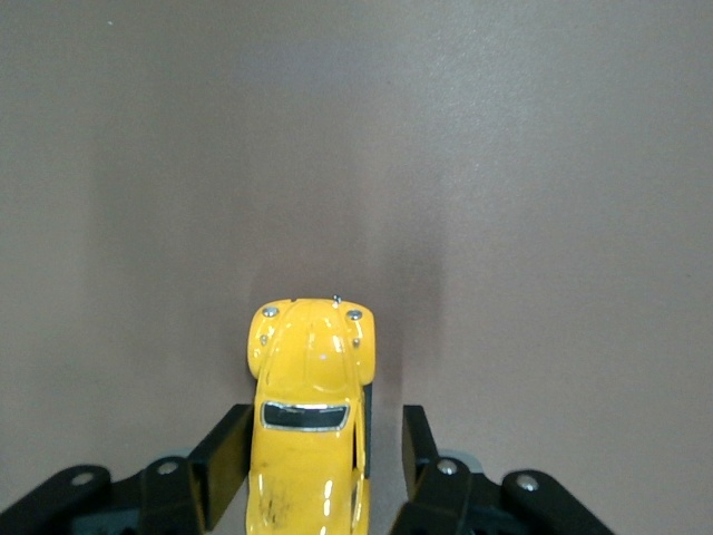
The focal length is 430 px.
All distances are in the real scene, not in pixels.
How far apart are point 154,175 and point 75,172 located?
3.3 cm

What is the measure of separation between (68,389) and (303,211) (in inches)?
4.84

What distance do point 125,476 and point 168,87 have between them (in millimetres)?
163

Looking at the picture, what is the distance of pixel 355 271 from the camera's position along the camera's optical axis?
0.584ft

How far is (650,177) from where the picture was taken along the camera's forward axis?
179 millimetres

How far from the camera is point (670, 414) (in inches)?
7.03

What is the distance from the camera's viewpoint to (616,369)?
0.586ft

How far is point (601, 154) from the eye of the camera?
7.03 inches

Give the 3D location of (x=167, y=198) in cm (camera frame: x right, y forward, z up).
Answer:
(-7.9, 17.8, 2.9)

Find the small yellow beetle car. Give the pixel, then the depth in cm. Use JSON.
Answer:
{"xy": [310, 429], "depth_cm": 13.3}

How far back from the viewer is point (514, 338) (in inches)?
7.02

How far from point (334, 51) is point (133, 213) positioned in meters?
0.107

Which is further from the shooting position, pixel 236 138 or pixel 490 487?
pixel 236 138

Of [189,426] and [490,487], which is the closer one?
[490,487]

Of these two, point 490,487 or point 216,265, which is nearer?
point 490,487

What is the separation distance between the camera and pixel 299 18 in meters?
0.178

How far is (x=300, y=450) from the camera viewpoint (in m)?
0.133

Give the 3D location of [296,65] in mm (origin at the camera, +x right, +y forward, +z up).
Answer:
(-26, 178, 85)
